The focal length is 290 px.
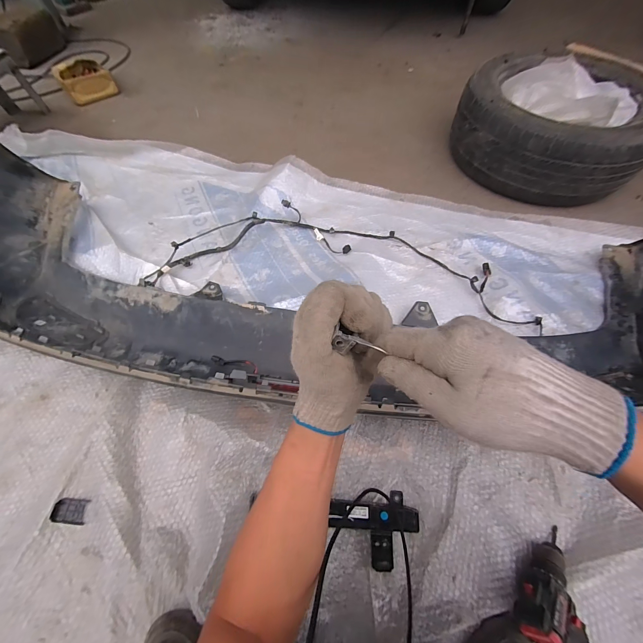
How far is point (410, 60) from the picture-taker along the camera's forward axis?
4.980 feet

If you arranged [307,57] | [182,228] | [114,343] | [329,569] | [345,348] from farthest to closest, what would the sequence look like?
[307,57] → [182,228] → [114,343] → [329,569] → [345,348]

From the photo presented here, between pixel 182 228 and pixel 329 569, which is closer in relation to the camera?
pixel 329 569

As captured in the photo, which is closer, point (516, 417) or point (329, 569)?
point (516, 417)

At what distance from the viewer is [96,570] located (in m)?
0.496

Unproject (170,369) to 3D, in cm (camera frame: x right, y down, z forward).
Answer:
(-35.1, 11.2, 67.5)

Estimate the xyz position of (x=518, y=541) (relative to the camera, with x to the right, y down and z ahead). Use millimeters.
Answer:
(348, 390, 515)

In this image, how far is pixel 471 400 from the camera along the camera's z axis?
0.555 feet

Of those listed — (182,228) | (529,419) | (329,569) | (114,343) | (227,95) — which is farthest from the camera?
(227,95)

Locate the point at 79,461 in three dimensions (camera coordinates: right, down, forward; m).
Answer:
(-0.475, 0.275, 0.572)

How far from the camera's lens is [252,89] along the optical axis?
1389 millimetres

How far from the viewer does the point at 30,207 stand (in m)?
0.828

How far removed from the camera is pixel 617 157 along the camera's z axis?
802 millimetres

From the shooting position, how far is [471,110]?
3.069ft

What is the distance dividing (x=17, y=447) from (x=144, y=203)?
76.9 centimetres

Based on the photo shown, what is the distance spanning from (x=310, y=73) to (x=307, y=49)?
291mm

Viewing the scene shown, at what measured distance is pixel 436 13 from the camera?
1.756 m

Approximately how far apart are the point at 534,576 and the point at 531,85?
1.279 meters

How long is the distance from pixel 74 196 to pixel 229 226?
0.473 m

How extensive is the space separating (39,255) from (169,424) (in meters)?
0.634

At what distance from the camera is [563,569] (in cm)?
47.1

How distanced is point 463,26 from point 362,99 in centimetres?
88.5

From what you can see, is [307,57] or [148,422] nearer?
[148,422]
